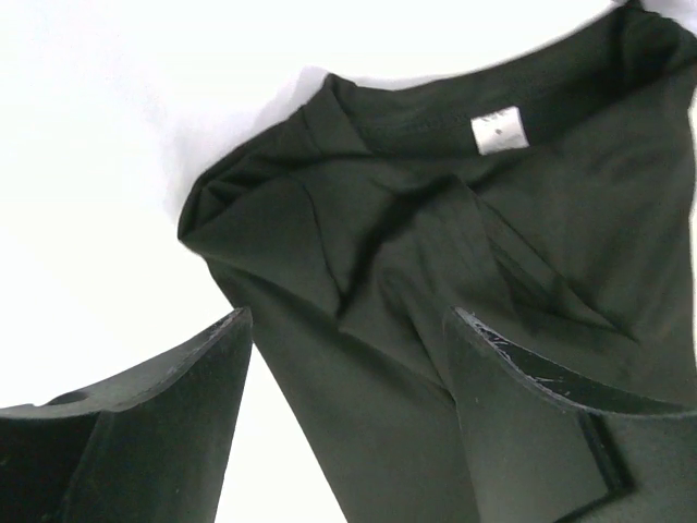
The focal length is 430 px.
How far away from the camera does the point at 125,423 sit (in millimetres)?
65

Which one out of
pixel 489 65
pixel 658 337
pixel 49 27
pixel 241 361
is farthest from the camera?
pixel 658 337

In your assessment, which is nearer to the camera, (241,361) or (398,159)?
(241,361)

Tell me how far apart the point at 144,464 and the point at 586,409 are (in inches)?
2.82

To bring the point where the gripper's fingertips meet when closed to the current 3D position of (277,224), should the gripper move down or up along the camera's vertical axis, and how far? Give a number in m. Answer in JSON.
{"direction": "up", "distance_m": 0.033}

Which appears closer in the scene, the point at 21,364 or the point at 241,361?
the point at 241,361

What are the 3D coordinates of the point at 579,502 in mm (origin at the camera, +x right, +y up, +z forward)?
(36, -38, 64)

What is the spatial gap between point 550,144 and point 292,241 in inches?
5.59

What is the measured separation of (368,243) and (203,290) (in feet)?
0.266

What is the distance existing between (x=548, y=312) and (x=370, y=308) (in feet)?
0.344

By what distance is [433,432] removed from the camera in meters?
0.237

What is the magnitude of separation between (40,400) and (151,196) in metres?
0.105

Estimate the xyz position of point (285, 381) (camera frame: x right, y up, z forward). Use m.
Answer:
(-0.033, -0.062, 0.213)

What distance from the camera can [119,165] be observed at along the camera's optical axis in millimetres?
176

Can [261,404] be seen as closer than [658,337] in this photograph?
Yes

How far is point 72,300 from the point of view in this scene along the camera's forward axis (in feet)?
0.598

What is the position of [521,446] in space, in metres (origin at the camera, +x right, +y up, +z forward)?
(0.033, -0.037, 0.081)

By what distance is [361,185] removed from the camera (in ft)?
0.663

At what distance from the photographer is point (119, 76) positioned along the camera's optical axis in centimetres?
16.9

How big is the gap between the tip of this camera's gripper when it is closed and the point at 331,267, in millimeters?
59

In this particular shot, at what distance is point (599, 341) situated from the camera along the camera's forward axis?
0.242 metres

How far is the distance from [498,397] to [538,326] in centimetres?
15.3

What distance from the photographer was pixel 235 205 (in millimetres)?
187

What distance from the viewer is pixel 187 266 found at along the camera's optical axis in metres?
0.191

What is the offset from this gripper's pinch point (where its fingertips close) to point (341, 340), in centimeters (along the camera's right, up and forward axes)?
(-0.3, -2.4, 6.4)

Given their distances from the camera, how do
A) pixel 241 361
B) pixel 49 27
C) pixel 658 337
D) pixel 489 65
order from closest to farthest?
pixel 241 361, pixel 49 27, pixel 489 65, pixel 658 337

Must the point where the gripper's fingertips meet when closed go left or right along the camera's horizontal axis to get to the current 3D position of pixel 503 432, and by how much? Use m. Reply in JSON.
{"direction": "right", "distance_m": 0.035}
